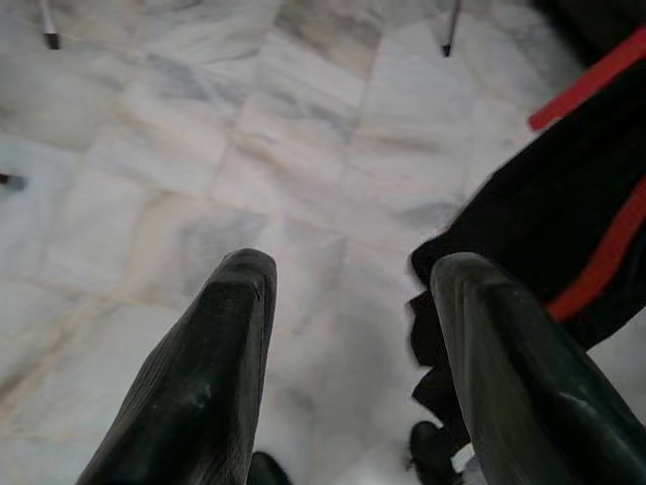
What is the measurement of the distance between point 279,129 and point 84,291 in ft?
1.763

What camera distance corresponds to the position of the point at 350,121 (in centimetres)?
103.1

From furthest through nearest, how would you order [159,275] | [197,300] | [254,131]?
1. [254,131]
2. [159,275]
3. [197,300]

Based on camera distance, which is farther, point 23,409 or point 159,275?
point 159,275

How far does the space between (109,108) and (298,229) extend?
1.625ft

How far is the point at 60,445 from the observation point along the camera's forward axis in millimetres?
639

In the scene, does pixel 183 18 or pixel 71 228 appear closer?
pixel 71 228

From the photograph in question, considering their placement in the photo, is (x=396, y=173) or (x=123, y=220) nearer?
(x=123, y=220)

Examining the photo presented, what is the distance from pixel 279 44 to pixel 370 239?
592 mm

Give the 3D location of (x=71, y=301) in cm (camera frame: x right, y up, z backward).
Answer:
(-46.0, -10.7, -72.3)

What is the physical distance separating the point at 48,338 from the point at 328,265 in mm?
524

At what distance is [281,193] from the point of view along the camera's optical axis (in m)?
0.905

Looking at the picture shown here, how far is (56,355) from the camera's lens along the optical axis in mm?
681

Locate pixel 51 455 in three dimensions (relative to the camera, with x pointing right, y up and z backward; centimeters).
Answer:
(-43.2, -33.4, -63.2)

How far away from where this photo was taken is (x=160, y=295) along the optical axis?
768mm

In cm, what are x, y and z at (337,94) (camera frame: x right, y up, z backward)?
(2.6, 38.4, -105.9)

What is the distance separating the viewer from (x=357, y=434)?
73.2 centimetres

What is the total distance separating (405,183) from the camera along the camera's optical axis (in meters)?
0.997

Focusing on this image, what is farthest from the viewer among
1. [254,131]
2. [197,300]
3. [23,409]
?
[254,131]

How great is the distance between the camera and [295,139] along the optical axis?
968mm

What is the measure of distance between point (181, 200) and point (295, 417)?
0.487 metres

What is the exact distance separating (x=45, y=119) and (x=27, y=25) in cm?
26.0

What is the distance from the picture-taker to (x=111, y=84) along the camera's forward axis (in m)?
0.912
